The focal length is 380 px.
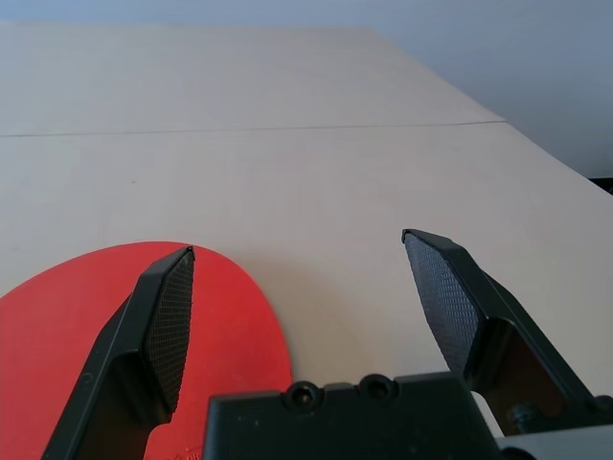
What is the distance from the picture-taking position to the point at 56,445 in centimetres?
6.2

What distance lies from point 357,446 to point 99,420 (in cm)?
4.9

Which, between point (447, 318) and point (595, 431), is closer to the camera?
point (595, 431)

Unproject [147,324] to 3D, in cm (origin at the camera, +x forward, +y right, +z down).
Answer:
(8.5, -3.5, 2.1)

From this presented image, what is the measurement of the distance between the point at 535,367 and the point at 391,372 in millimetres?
115

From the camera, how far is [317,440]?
56mm

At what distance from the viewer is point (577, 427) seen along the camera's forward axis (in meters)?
0.063

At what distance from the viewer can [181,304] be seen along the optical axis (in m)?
0.111

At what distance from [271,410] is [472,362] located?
0.054m

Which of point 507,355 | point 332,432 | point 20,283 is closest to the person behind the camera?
point 332,432

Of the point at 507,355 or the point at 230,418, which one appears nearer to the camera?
the point at 230,418

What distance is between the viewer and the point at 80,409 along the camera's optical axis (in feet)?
0.223

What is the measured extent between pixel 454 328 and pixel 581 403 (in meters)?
0.033

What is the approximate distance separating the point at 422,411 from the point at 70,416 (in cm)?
6.2

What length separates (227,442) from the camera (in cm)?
5.7

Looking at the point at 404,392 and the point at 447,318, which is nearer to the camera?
the point at 404,392

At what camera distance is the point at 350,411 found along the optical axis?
0.061 metres

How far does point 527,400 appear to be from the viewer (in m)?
0.078

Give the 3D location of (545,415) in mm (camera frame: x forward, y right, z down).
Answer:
(73, 48, 36)

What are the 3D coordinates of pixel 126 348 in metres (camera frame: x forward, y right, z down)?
(0.079, -0.037, 0.025)

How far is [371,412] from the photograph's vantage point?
6.0 cm

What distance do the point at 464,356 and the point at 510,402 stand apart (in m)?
0.013

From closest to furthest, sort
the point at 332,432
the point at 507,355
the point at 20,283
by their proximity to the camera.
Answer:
the point at 332,432
the point at 507,355
the point at 20,283
